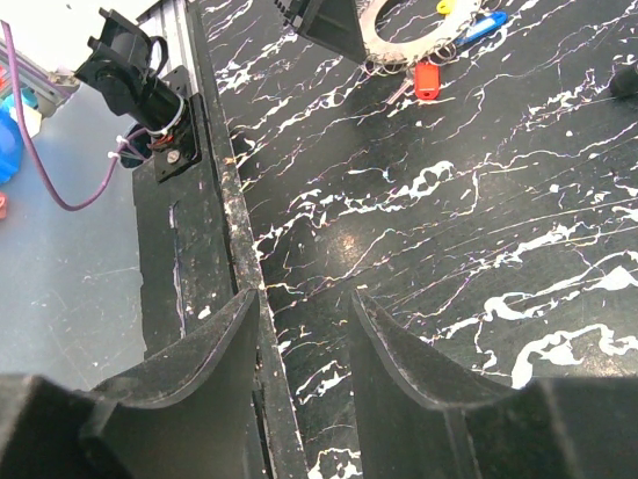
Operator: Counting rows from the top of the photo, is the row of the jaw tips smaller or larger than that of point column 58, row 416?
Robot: smaller
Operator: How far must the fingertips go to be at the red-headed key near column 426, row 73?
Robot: 35.9 centimeters
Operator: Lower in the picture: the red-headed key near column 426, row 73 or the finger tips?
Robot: the finger tips
